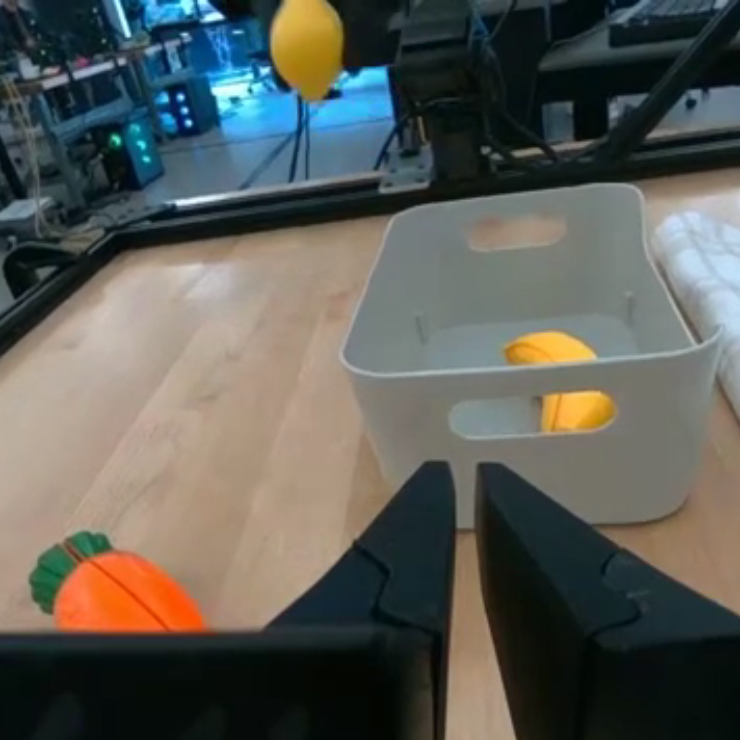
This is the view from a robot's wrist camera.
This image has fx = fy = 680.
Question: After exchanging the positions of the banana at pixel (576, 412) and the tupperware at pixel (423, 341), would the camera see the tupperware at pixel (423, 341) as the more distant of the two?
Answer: no

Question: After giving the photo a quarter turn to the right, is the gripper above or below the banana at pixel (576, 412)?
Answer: above

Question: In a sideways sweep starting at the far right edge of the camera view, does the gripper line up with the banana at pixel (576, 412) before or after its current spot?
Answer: before

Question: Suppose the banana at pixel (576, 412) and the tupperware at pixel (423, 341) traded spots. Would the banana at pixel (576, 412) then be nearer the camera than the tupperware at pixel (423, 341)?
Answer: no

